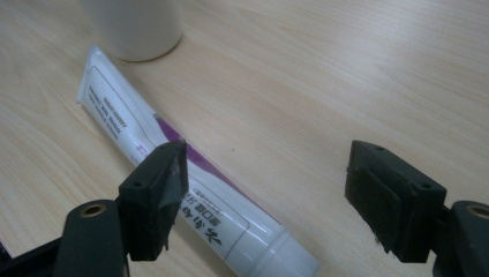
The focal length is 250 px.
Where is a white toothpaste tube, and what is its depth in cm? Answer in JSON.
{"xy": [251, 241], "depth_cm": 10.4}
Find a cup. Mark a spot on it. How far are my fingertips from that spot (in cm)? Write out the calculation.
Where the fingertips would meet: at (263, 153), depth ≈ 11.2 cm
Cup: at (136, 25), depth ≈ 18.1 cm
Forward = object depth - fingertip depth = 18.1 - 11.2 = 6.9 cm
Right of the fingertips ≈ -8.7 cm
Down from the fingertips ≈ -8.8 cm
Total distance = √(forward² + right² + down²) = √(6.9² + (-8.7)² + (-8.8)²) = 14.2 cm
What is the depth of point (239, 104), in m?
0.186
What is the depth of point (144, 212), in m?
0.065
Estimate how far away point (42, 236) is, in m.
0.140
